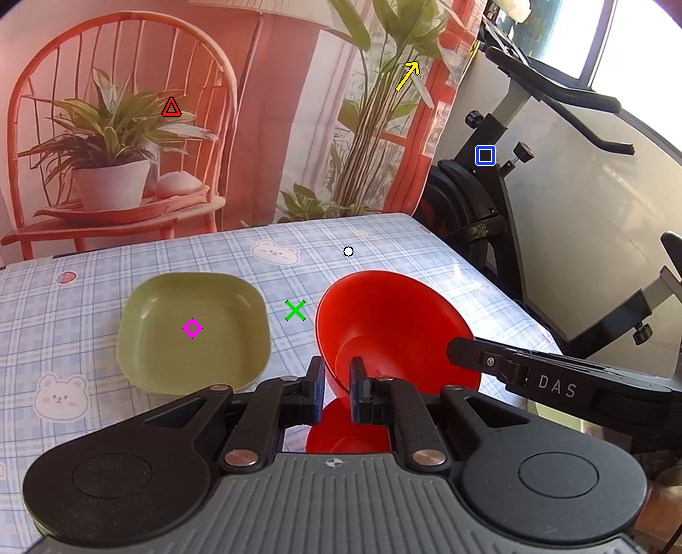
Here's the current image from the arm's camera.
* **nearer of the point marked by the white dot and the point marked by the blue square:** point marked by the white dot
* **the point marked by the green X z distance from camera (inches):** 13.9
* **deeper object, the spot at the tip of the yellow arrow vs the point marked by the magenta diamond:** spot at the tip of the yellow arrow
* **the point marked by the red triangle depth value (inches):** 14.8
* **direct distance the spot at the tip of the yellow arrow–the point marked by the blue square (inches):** 12.2
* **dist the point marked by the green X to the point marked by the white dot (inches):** 5.8
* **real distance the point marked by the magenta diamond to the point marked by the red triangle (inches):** 13.3
